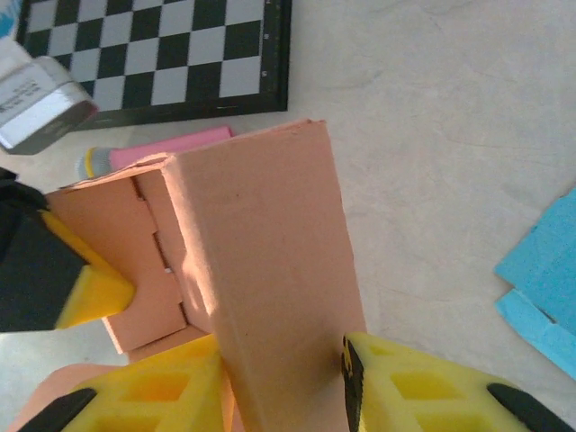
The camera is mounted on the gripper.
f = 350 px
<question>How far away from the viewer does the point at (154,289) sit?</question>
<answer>20.3 cm.</answer>
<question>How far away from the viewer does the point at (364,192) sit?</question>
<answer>33.4 cm.</answer>
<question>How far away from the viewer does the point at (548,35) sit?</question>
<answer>31.1 cm.</answer>
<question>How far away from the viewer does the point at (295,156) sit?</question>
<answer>8.4 cm.</answer>
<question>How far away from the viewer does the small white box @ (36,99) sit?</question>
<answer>15.3 cm.</answer>
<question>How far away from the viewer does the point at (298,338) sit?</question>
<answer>8.6 cm.</answer>
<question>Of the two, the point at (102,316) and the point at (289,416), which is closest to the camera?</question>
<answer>The point at (289,416).</answer>
